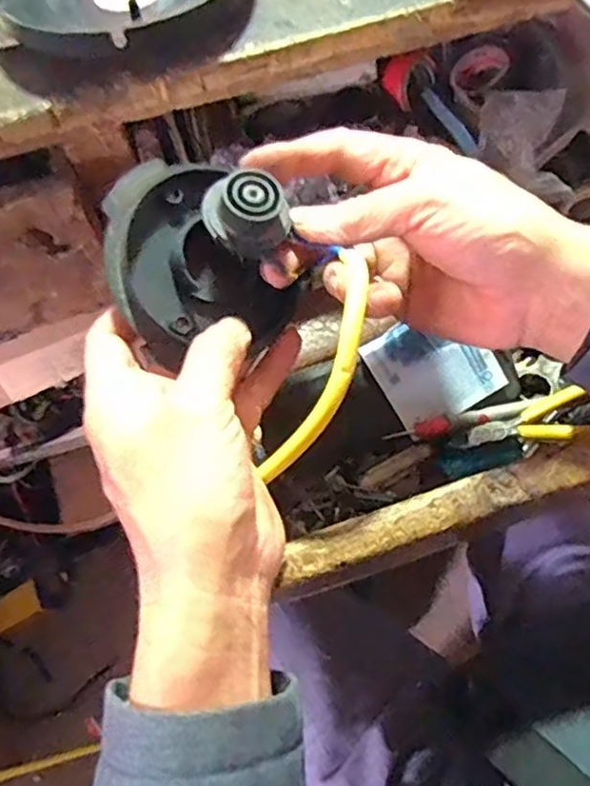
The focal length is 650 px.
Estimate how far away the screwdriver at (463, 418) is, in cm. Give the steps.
Edges: (405, 432), (536, 402)
Physical size across the view ≈ 8.2 cm
Apparent size = √((536 - 405)² + (432 - 402)²) = 134 px
Depth = focal length · physical size / apparent size = 650 · 8.2 / 134 = 39.8 cm
